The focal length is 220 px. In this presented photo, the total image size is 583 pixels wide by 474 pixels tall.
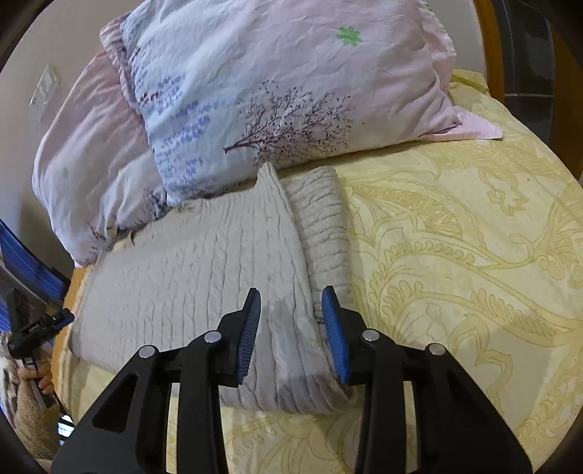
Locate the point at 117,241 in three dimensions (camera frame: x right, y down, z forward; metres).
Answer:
(-0.376, 0.013, 0.379)

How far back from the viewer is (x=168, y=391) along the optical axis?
2.37 inches

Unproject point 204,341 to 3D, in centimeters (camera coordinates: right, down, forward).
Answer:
(-3.3, 4.0, 7.4)

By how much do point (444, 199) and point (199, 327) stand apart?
227mm

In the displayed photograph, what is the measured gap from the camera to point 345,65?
0.498ft

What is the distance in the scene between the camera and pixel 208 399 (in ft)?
0.159

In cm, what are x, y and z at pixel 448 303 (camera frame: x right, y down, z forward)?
(9.8, 4.2, 11.0)

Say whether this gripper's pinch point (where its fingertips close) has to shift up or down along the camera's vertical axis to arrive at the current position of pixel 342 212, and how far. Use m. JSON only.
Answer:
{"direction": "up", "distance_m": 0.055}

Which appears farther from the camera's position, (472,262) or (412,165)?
(412,165)

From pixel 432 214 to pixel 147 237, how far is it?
389mm

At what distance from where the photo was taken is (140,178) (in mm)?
300

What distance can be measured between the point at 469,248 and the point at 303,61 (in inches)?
8.04

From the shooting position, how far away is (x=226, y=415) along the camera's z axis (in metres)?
0.116

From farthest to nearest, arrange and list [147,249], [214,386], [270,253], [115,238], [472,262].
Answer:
[115,238]
[147,249]
[270,253]
[472,262]
[214,386]

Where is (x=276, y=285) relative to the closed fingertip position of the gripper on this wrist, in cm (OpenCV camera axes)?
(-1.1, -0.2, 2.3)

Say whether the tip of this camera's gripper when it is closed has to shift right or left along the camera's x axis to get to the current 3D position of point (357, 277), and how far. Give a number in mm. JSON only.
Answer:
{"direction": "right", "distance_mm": 45}

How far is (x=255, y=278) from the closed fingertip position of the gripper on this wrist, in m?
0.044

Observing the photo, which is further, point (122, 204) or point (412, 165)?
point (122, 204)

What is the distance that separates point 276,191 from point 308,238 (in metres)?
0.066

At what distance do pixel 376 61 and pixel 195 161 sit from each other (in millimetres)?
226

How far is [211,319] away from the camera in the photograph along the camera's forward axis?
0.158m

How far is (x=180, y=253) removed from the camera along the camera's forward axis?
0.242 metres

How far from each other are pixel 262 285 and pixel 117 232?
0.418 meters

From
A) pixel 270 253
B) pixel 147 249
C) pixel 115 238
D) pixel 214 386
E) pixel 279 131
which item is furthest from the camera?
pixel 115 238

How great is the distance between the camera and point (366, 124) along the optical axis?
0.187 metres

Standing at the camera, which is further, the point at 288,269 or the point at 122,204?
the point at 122,204

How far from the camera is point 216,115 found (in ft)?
0.662
